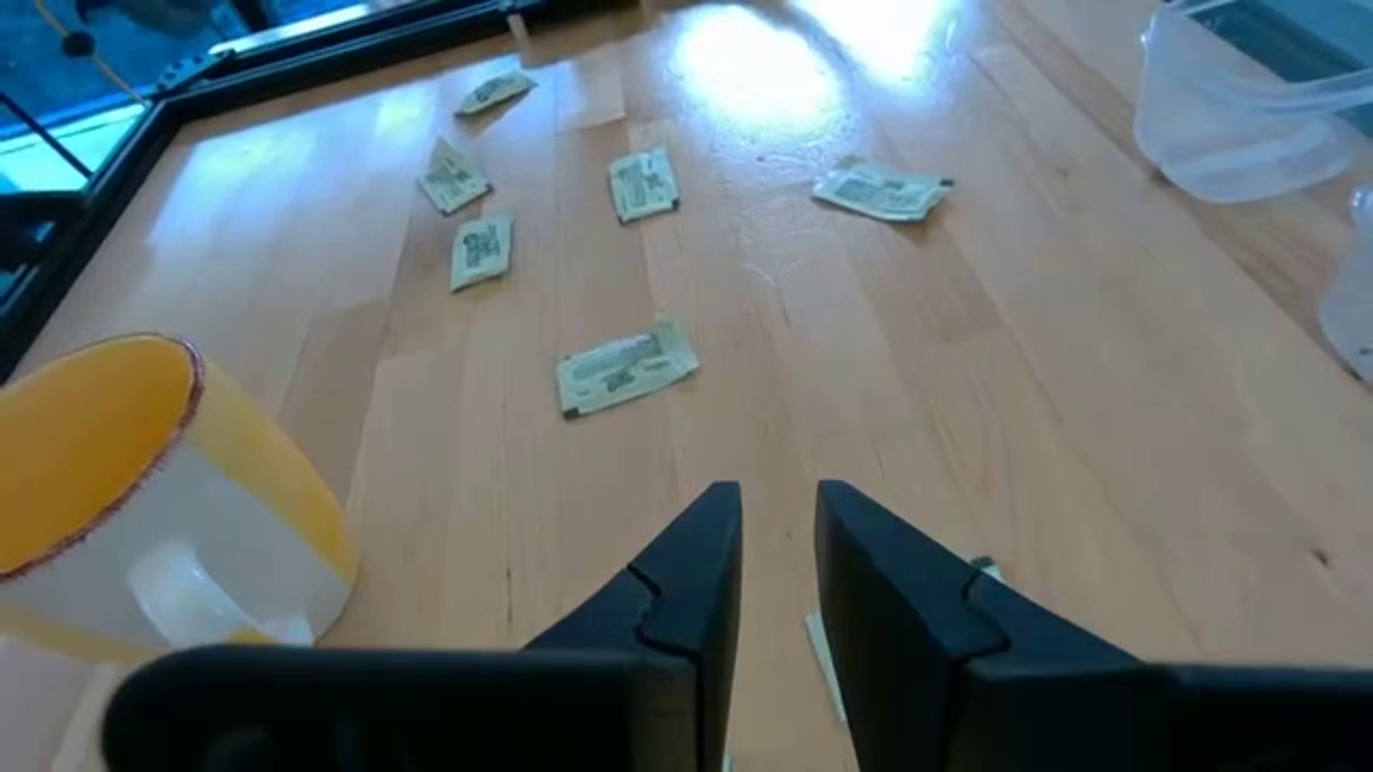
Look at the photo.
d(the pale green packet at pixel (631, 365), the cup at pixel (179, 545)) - 17.4 centimeters
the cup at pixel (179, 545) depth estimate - 18.3 centimeters
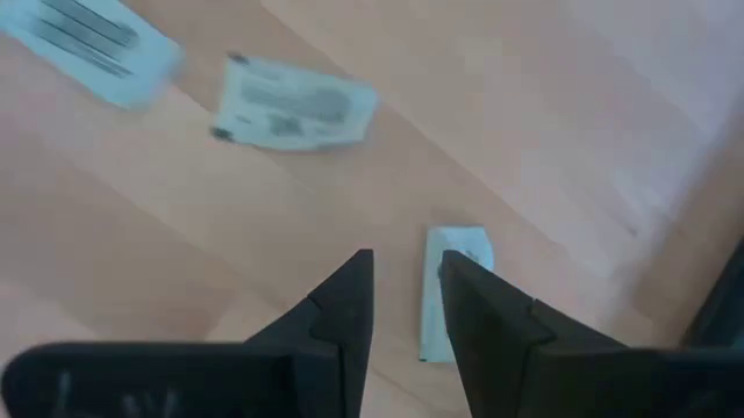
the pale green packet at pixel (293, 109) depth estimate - 14.3 centimeters
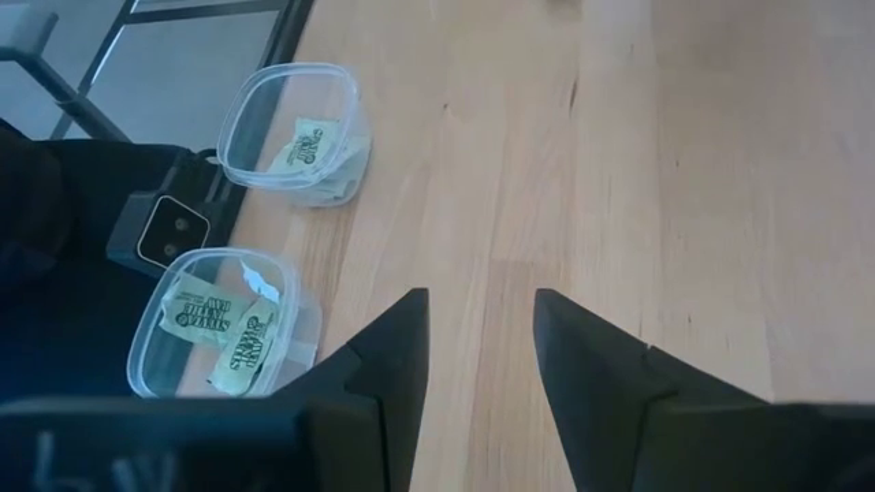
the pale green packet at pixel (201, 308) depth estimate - 24.7 centimeters
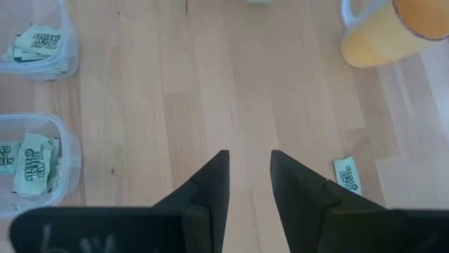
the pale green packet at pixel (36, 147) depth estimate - 22.6 centimeters
